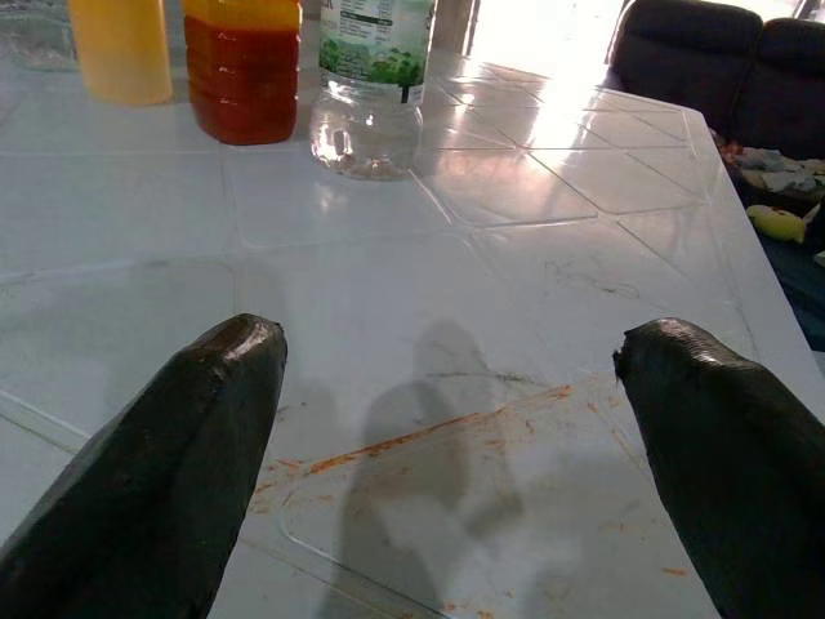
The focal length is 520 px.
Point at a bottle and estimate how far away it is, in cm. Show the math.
Position in the image: (365, 123)
Opposite edges: (321, 81), (422, 91)
Apparent size = sqrt((422 - 321)**2 + (91 - 81)**2) = 101 px
Physical size ~ 5.6 cm
Depth = focal length * physical size / apparent size = 520 * 5.6 / 101 = 28.8 cm
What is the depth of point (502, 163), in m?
0.371
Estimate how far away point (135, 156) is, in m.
0.276
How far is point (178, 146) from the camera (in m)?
0.293
